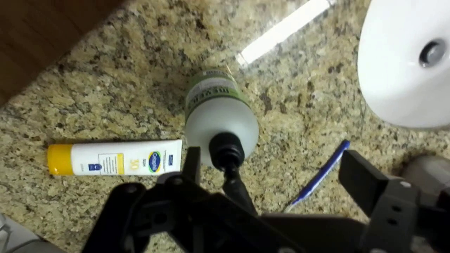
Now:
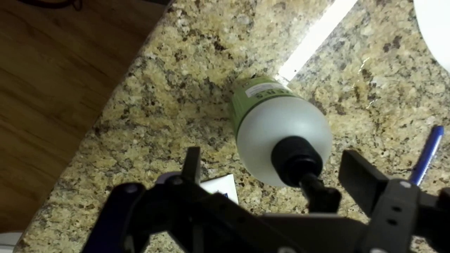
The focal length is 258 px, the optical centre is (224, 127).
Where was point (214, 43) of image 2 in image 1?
[197, 20]
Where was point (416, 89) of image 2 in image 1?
[341, 108]
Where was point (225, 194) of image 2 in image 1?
[171, 155]
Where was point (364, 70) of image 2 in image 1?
[309, 82]
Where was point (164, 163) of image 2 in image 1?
[122, 115]
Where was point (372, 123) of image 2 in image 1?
[303, 126]
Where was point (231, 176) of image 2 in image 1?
[180, 141]
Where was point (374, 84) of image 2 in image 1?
[313, 96]
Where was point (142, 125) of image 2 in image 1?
[109, 75]
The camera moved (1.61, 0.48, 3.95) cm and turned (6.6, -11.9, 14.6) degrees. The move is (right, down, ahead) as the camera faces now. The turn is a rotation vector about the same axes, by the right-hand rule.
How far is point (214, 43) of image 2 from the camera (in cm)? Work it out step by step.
In image 1: (197, 20)
Lens distortion: small
With the camera's turn undone = (197, 20) rotated by (-6.6, 11.9, -14.6) degrees = (229, 57)
Disparity in x = 229 − 214 = 15 px
Pixels from centre = 229 − 224 = 5 px
Depth = (focal length × move right − pixels from centre × move ahead) ÷ disparity = (258 × 1.61 − 5 × 3.95) ÷ 15 = (415.38 − 19.75) ÷ 15 = 395.63 ÷ 15 = 26.4 cm
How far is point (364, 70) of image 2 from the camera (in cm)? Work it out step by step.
In image 1: (309, 82)
Lens distortion: small
With the camera's turn undone = (309, 82) rotated by (-6.6, 11.9, -14.6) degrees = (359, 81)
Disparity in y = 81 − 70 = 11 px
Pixels from centre = 81 − 127 = -46 px
Depth = (focal length × move down − pixels from centre × move ahead) ÷ disparity = (258 × 0.48 − (-46) × 3.95) ÷ 11 = (123.84 − (-181.7)) ÷ 11 = 305.54 ÷ 11 = 27.8 cm
